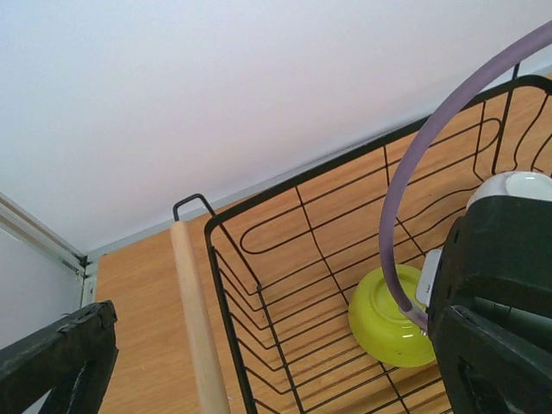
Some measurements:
From where the picture was taken, the surface at <204, 279> is about 521 millimeters away.
From the lens, the surface at <272, 354> is about 418 millimeters away.
Relative to the camera, the surface at <495, 235> sits at a depth of 118 millimeters.
The surface at <298, 115> lies at a distance from the surface at <495, 235> of about 456 millimeters.
